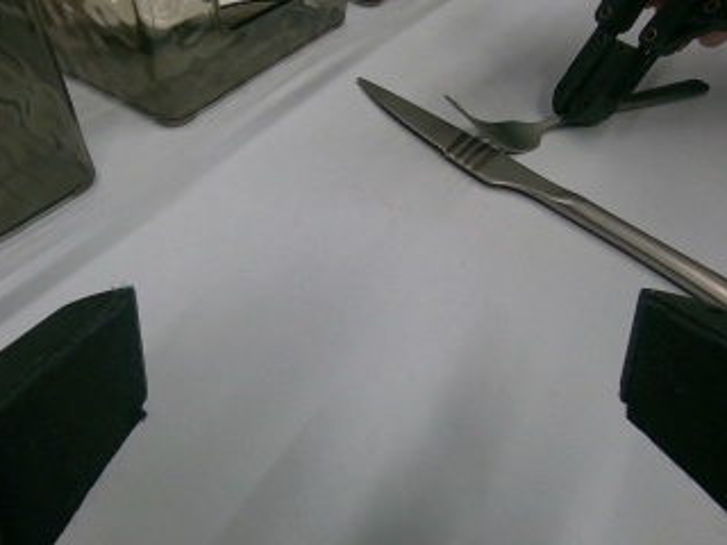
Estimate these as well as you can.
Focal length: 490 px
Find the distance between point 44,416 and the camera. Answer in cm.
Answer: Approximately 6.3 centimeters.
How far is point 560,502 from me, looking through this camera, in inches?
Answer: 5.5 inches.
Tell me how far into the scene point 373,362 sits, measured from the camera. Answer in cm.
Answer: 16.0 centimeters, roughly.
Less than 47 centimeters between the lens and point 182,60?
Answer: Yes.
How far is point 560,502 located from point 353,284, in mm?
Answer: About 92 millimeters.
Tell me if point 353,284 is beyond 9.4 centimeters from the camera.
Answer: Yes.
